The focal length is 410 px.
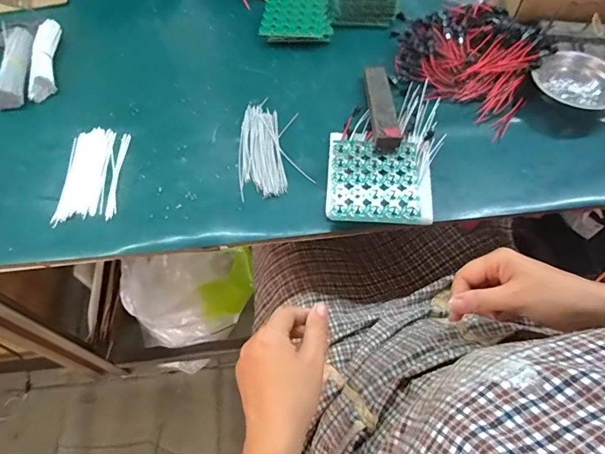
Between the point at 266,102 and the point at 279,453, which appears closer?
the point at 279,453

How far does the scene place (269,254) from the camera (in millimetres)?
627

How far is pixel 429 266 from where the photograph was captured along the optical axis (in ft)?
2.051

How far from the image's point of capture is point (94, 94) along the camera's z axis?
647 millimetres

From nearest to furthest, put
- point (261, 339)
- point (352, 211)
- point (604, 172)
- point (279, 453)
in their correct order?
1. point (279, 453)
2. point (261, 339)
3. point (352, 211)
4. point (604, 172)

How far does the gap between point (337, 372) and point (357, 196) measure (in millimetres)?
210

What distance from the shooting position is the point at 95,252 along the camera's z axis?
508 mm

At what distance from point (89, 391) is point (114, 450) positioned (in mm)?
171

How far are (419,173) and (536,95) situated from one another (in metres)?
0.240

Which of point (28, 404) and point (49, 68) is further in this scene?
point (28, 404)

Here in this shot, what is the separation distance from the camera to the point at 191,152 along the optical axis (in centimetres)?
58.7

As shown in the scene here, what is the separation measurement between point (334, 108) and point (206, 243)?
287 millimetres

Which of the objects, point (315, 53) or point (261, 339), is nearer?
point (261, 339)

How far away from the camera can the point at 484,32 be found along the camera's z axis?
2.049 ft

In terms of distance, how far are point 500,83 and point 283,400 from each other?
1.796 feet

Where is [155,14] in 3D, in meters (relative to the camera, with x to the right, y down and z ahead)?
(-0.267, -0.388, 0.750)

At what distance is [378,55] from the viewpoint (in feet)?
2.321

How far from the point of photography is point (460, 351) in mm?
411

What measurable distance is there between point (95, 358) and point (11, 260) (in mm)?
548

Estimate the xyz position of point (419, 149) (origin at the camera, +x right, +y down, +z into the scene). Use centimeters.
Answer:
(15.6, -10.4, 54.8)

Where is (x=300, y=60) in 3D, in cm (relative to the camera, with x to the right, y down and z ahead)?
(-0.3, -28.5, 70.4)

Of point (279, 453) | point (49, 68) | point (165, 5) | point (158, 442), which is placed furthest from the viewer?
point (158, 442)

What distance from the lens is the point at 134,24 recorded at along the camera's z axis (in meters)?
0.731
